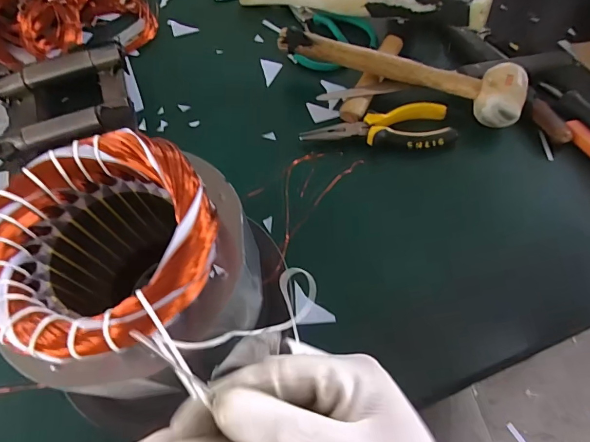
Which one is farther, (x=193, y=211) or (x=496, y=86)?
(x=496, y=86)

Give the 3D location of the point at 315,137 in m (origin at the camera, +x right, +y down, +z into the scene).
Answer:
(0.021, -0.088, 0.400)

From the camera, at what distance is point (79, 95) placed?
48.9 centimetres

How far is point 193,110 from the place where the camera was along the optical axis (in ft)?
1.49

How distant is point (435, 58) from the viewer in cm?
49.5

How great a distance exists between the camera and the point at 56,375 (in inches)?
7.88

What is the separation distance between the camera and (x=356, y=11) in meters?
0.49

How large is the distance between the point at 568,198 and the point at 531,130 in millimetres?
83

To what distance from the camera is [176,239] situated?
18.9cm

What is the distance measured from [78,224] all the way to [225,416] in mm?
163

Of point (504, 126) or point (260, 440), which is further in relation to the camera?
point (504, 126)

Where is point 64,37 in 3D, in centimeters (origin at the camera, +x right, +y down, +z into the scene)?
(-29.9, -23.8, 49.6)

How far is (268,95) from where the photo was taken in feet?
1.49

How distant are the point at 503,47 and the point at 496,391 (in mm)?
885

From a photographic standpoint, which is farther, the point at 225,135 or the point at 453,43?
the point at 453,43

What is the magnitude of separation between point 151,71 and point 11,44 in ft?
0.74

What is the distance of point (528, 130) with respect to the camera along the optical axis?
1.314 feet

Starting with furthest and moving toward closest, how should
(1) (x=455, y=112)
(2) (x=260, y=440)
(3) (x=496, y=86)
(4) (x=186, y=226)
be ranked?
(1) (x=455, y=112) → (3) (x=496, y=86) → (4) (x=186, y=226) → (2) (x=260, y=440)

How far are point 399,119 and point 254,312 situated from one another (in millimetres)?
257

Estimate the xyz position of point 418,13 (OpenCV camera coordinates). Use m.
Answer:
(0.146, -0.245, 0.450)

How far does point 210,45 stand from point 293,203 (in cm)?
28.2

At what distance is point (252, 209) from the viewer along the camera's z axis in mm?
375

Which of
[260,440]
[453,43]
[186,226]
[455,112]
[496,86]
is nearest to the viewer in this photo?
[260,440]
